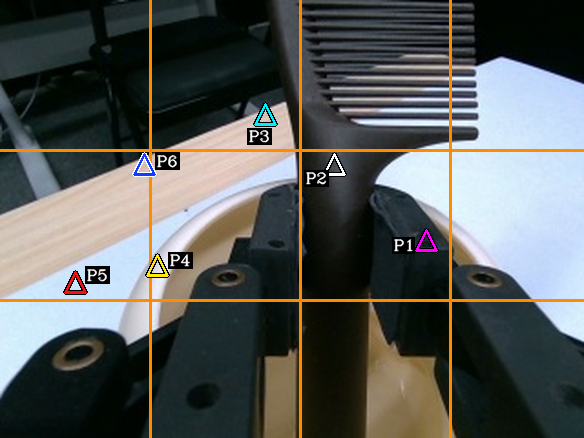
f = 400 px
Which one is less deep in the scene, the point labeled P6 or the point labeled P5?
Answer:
The point labeled P5 is nearer.
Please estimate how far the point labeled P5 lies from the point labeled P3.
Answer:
Approximately 0.226 m.
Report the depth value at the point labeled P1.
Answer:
Depth: 0.081 m.
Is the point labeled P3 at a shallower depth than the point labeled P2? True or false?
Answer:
False
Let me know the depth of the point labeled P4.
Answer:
Estimated at 0.102 m.
